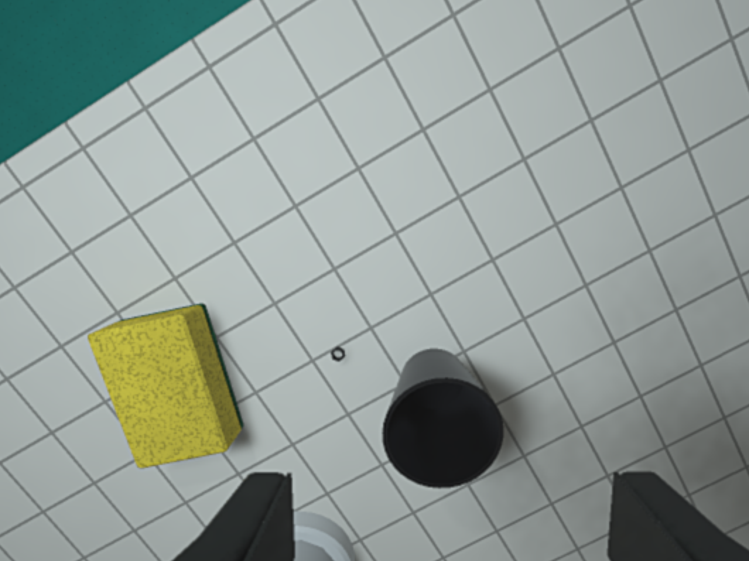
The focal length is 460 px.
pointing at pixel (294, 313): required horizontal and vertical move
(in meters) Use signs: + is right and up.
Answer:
[-0.095, 0.002]
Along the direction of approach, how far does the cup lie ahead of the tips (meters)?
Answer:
0.220
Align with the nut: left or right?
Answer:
left
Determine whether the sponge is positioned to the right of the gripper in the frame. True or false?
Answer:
false
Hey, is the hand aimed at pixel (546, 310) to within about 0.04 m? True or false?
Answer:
false
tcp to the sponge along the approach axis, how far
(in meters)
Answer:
0.200
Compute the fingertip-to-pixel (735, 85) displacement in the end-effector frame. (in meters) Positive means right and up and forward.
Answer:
[0.212, 0.160, 0.231]
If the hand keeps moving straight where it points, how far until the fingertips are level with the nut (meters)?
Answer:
0.236
